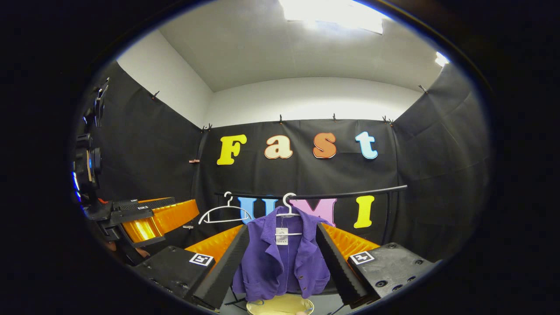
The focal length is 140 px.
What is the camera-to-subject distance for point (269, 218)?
46.1cm

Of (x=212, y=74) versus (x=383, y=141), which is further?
(x=212, y=74)

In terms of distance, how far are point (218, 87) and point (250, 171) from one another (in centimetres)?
205.7

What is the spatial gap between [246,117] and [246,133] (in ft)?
2.043

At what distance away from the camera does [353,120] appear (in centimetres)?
117.7

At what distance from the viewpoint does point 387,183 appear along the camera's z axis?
96.4 cm

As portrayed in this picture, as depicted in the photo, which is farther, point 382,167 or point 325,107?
point 325,107

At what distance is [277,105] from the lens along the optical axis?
5.554 feet

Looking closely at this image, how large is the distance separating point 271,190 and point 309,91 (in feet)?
5.189

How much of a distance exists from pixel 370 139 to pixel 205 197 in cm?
160.0

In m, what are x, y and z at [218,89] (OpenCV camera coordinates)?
(-1.157, -1.505, 2.071)

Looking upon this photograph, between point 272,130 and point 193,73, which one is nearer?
point 272,130

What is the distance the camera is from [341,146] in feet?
3.629

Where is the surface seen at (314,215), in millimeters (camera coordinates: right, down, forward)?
(239, 437, 906)

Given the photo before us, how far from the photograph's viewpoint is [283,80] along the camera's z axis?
1861mm

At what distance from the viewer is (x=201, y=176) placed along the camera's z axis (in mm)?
1103

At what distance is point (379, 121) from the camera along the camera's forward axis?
3.758 feet

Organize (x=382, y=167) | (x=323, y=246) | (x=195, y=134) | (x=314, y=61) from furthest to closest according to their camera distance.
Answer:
(x=314, y=61) > (x=195, y=134) > (x=382, y=167) > (x=323, y=246)

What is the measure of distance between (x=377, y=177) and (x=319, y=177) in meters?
0.547

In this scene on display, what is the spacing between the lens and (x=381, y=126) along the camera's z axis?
3.683ft

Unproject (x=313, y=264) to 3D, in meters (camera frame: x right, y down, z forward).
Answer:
(0.133, 0.479, 0.408)

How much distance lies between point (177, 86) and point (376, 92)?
3.003 meters

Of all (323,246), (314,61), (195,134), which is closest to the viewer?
(323,246)
